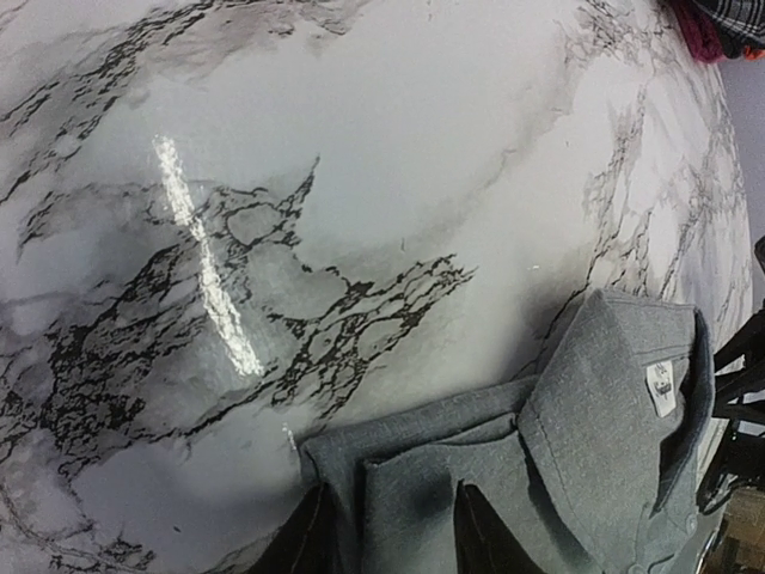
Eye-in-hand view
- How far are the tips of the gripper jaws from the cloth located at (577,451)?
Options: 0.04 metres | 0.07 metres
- 0.07 metres
